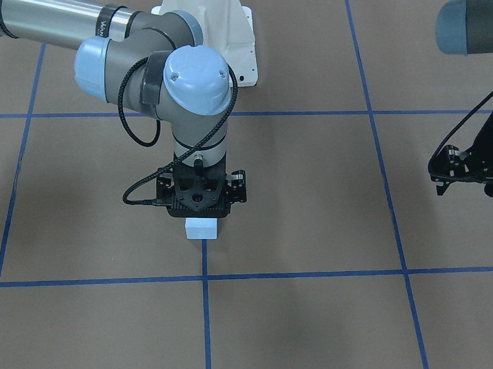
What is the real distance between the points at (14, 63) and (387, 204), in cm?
93.5
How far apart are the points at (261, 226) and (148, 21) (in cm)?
44.4
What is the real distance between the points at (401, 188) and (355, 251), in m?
0.190
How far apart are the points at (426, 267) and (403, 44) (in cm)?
62.1
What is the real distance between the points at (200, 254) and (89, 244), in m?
0.223
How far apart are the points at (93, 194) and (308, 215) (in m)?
0.456
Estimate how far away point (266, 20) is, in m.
1.133
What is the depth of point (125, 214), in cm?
88.5
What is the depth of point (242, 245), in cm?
86.7
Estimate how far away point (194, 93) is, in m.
0.476
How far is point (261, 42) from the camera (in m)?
1.096
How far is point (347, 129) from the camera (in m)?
1.005
